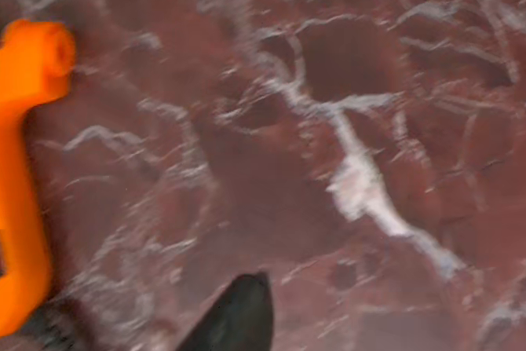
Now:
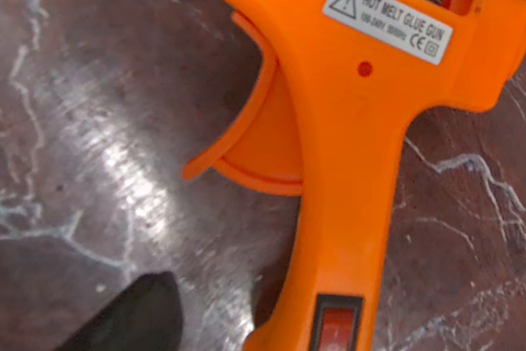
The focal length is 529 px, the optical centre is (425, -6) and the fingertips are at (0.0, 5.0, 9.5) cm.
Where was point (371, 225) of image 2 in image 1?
out of view
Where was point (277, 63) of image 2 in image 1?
out of view
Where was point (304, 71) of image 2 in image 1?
out of view
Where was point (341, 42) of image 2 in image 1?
out of view
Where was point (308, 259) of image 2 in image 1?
out of view
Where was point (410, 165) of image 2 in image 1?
[49, 154]
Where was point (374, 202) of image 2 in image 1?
out of view
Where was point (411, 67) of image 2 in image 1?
out of view
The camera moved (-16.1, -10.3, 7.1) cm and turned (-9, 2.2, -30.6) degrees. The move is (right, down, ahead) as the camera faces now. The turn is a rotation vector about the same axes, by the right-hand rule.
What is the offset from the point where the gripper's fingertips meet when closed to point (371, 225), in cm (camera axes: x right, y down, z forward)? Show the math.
Same point in image 1: out of view, so can't triangulate
Estimated depth ≈ 11.8 cm
Right of the camera ≈ -1.2 cm
Down from the camera ≈ 4.8 cm
From the fingertips = (right, down, depth) − fingertips = (-1.2, 4.8, 11.8) − (0.0, 5.0, 9.5) = (-1.2, -0.2, 2.3) cm
Between the fingers? no
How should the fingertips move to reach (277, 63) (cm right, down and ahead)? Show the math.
Same point in image 1: out of view, so can't triangulate
Estimated depth ≈ 12.0 cm
Right of the camera = (x − centre x) × depth / focal length = (277 − 425) × 12.0 / 529 = -3.4 cm
Down from the camera = (y − centre y) × depth / focal length = (63 − (-6)) × 12.0 / 529 = 1.6 cm
From the fingertips = (right, down, depth) − fingertips = (-3.4, 1.6, 12.0) − (0.0, 5.0, 9.5) = (-3.4, -3.4, 2.5) cm
Between the fingers? no
